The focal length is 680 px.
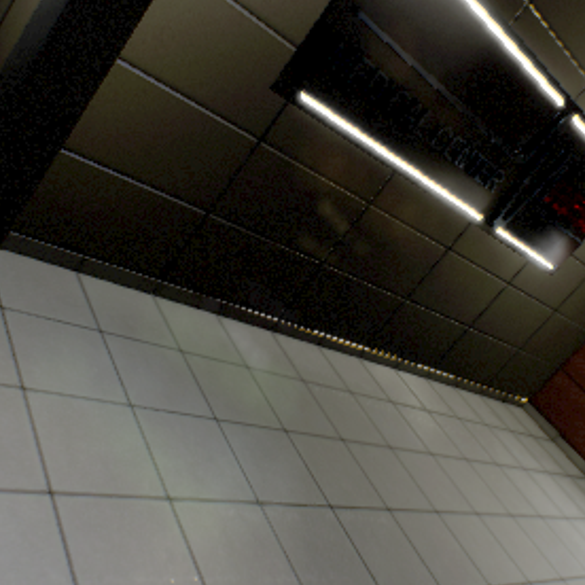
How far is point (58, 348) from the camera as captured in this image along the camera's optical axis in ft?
9.80

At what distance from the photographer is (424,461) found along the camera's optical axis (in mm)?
4571

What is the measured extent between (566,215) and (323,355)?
2.27 meters

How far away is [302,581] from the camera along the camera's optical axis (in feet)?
9.11

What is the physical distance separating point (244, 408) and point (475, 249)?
8.25 feet

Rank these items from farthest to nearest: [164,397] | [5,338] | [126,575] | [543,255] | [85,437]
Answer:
1. [543,255]
2. [164,397]
3. [5,338]
4. [85,437]
5. [126,575]

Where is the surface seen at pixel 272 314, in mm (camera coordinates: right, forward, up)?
(-133, 4605, -148)

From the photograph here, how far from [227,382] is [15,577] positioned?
1815 millimetres

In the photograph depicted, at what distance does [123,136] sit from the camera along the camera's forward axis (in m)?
3.28

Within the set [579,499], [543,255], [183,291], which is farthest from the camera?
[579,499]

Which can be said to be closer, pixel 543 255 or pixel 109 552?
pixel 109 552

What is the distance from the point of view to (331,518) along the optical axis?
3289 mm

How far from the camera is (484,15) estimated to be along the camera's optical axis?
3.73m

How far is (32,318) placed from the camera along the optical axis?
3.04 meters

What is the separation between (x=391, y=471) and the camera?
411 cm

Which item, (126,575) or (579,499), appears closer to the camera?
(126,575)

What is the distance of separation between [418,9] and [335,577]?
282cm

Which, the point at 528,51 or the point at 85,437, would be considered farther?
the point at 528,51

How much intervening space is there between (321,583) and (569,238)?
13.0 ft

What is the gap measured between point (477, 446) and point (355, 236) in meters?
2.19

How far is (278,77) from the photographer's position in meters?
3.46

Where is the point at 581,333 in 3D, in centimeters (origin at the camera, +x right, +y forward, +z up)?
(302, 706, -43)

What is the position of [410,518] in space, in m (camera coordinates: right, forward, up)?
(0.66, 3.79, -1.25)
